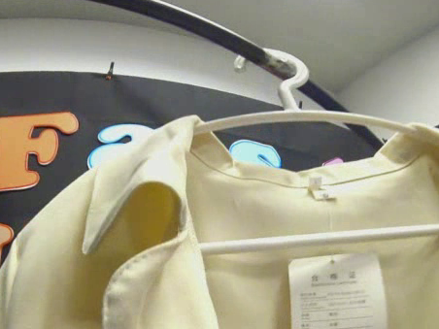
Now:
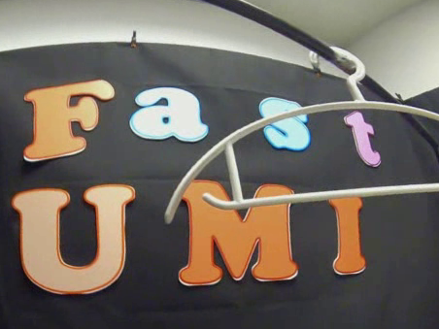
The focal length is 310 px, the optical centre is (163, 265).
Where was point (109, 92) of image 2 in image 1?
[73, 126]
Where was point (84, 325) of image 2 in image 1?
out of view
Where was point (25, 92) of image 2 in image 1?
out of view
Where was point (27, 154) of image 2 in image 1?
out of view
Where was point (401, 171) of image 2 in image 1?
hidden
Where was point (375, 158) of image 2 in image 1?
hidden
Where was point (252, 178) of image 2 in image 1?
hidden
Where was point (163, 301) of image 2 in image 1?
out of view
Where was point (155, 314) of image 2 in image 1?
out of view
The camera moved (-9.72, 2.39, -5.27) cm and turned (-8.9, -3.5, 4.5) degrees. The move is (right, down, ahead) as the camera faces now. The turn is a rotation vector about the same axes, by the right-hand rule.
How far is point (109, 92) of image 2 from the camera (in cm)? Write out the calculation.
Same point in image 1: (73, 126)
Lens distortion: too large to triangulate
Estimated depth ≈ 80.1 cm
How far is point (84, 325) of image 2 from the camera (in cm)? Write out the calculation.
Same point in image 1: out of view, so can't triangulate
Estimated depth ≈ 74.5 cm
